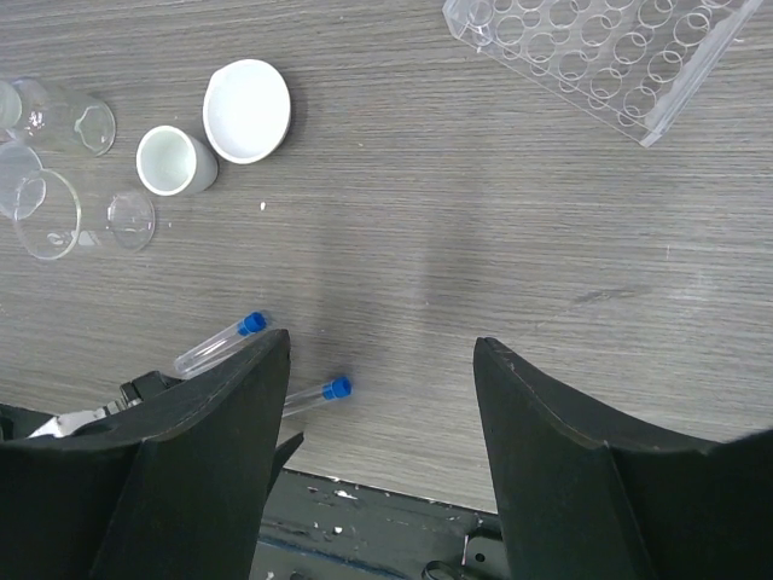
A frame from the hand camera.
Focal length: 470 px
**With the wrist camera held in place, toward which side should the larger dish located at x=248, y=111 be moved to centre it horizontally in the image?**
Right.

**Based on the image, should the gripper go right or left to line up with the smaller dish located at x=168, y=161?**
Left.

